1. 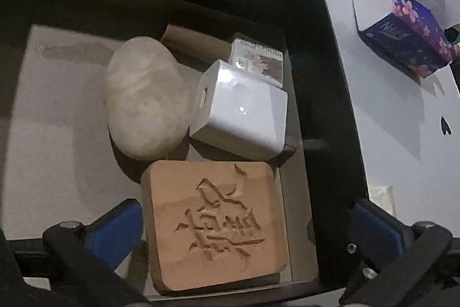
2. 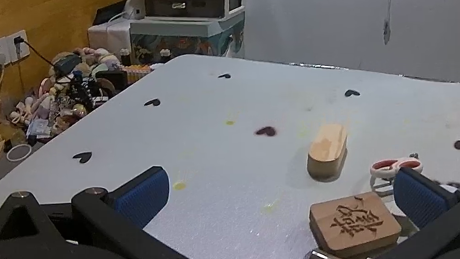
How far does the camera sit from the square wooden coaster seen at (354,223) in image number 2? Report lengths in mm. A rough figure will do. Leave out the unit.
302

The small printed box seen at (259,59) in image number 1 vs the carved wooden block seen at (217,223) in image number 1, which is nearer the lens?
carved wooden block

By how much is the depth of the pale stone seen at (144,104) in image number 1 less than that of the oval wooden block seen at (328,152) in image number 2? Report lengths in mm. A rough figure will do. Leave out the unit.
227

